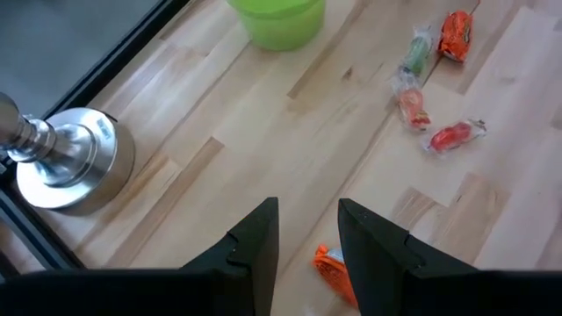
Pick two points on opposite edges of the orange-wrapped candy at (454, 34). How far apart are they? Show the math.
Physical size ≈ 3.3 cm
Edges: (442, 32), (471, 38)
Size in pixels = √((471 - 442)² + (38 - 32)²) = 30 px
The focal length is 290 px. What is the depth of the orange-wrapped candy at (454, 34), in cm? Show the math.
Distance = focal length × physical size / size in pixels = 290 × 3.3 / 30 = 31.9 cm
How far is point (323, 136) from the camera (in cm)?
33.0
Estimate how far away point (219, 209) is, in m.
0.318
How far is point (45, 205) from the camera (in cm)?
30.8
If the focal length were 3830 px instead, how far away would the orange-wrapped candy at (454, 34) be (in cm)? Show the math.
Distance = focal length × physical size / size in pixels = 3830 × 3.3 / 30 = 421.3 cm
